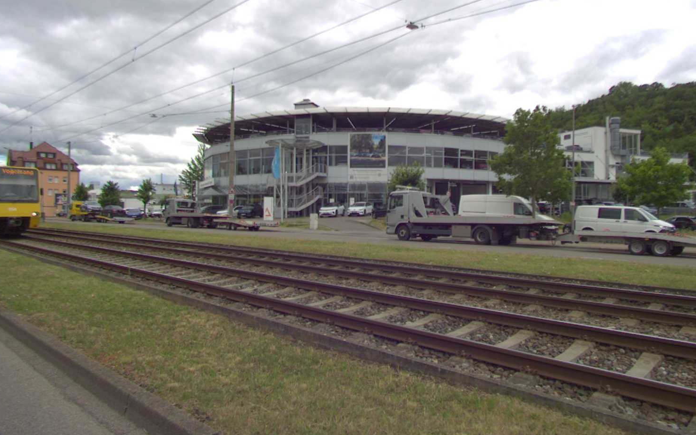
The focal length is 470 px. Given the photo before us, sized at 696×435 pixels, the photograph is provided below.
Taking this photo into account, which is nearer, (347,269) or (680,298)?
(680,298)

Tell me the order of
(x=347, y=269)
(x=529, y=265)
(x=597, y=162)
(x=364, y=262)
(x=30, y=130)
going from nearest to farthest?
(x=529, y=265) < (x=347, y=269) < (x=364, y=262) < (x=30, y=130) < (x=597, y=162)

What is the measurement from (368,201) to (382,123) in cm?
974

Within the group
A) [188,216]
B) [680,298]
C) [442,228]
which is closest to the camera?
[680,298]

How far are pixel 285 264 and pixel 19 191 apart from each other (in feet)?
69.9

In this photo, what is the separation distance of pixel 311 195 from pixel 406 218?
3307 centimetres

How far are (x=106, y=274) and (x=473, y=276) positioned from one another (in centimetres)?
834

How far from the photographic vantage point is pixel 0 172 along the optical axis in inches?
948

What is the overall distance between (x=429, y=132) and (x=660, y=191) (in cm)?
2584

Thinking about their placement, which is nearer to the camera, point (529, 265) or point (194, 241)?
point (529, 265)

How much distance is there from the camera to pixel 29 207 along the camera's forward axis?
2475 centimetres

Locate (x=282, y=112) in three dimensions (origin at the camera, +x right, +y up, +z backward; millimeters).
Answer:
(-7611, 12003, -54819)

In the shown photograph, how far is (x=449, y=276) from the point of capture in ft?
33.4

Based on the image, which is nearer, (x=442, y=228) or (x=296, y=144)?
(x=442, y=228)

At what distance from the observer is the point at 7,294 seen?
298 inches

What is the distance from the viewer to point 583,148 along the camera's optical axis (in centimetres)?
7243

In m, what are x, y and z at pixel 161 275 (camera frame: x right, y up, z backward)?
(-4.43, -1.34, -11.38)

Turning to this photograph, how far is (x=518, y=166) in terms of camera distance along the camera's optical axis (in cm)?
2535

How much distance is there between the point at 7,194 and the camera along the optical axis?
2503 cm

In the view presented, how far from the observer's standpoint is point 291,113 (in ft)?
181

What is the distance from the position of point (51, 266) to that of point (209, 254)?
5363 mm

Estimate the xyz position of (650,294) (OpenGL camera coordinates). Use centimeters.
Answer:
(482, -119, -745)

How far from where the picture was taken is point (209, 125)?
64.0 meters
